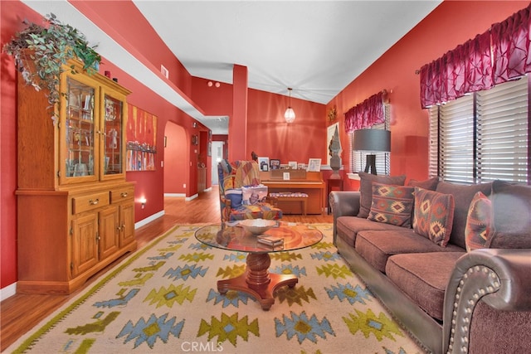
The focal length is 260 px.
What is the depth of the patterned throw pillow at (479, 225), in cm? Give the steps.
Edges: (478, 191), (478, 248)
Real size ≈ 32.8 cm
Size in pixels = 248 - 191 = 57 px
Depth = focal length × real size / size in pixels = 260 × 32.8 / 57 = 149.6 cm
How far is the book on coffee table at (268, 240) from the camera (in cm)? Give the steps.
Edges: (257, 238), (283, 243)
Real size ≈ 18.6 cm
Size in pixels = √((283 - 257)² + (243 - 238)²) = 26 px
Depth = focal length × real size / size in pixels = 260 × 18.6 / 26 = 186.0 cm
